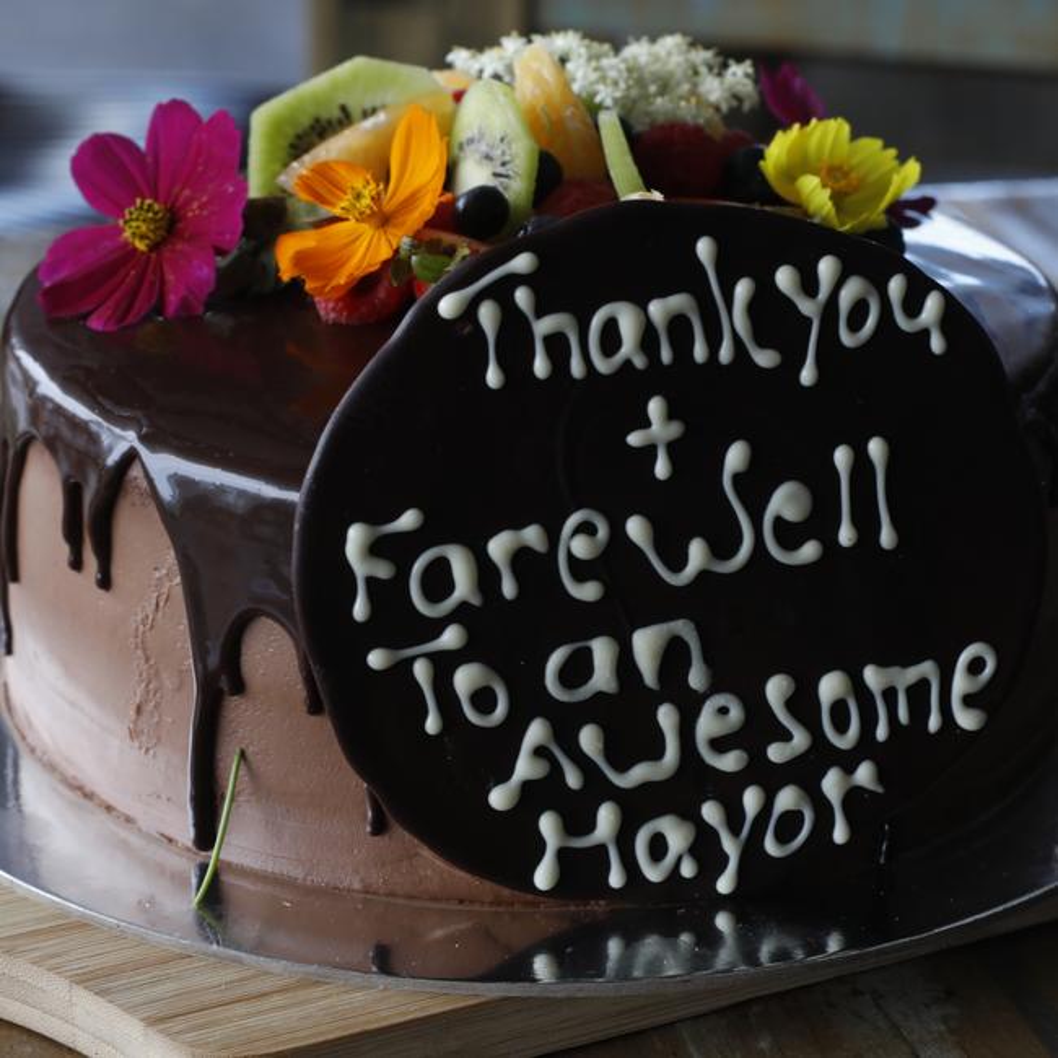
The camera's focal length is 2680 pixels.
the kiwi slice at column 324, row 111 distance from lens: 64 cm
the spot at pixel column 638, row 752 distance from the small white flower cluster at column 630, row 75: 18 cm
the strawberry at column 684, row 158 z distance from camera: 62 cm
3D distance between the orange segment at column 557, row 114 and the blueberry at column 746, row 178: 5 cm
